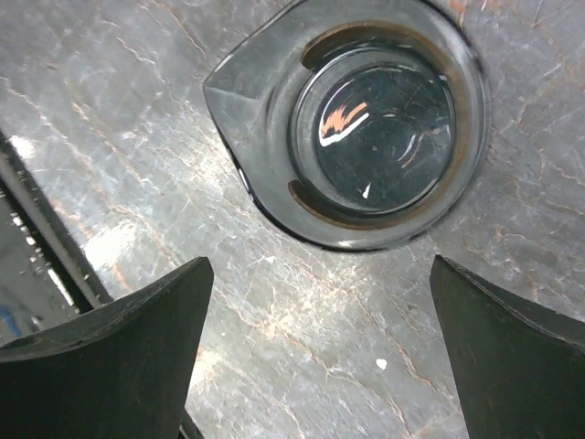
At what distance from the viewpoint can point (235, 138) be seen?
0.248 metres

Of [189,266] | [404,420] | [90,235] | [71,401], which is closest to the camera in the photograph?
[71,401]

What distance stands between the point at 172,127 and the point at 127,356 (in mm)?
200

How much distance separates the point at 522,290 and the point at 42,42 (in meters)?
0.350

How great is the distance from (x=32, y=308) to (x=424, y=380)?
298 mm

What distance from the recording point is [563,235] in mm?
207

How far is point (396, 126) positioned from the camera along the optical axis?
0.724 ft

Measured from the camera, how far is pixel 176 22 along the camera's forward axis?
251 millimetres

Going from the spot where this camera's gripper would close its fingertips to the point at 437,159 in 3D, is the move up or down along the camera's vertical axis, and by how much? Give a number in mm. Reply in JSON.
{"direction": "up", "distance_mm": 52}

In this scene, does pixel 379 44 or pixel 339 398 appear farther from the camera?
pixel 339 398

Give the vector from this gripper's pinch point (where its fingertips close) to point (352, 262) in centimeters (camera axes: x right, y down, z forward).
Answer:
(2.7, 0.9, 9.6)

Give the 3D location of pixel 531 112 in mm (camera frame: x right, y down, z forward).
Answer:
(130, -58, 202)

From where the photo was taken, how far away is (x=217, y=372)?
0.287 m

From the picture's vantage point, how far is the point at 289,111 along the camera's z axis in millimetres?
235

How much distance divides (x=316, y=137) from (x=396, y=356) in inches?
5.76

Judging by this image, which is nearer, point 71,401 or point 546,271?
point 71,401

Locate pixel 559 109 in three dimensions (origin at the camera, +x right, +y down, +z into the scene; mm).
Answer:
(143, -59, 198)

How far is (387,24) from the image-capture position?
0.699 feet

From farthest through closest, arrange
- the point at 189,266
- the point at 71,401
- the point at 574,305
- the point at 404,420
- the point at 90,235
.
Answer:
1. the point at 90,235
2. the point at 404,420
3. the point at 574,305
4. the point at 189,266
5. the point at 71,401

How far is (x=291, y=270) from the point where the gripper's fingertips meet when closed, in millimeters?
110

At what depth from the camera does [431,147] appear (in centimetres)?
21.9

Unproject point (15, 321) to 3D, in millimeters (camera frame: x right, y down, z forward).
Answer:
(-217, 80, 327)

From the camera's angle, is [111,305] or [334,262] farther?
[334,262]

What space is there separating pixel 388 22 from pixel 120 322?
0.665 feet

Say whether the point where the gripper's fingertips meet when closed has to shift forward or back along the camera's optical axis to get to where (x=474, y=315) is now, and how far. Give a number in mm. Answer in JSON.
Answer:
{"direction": "back", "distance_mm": 44}

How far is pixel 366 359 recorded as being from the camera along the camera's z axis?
9.96 inches

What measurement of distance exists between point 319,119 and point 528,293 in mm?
159
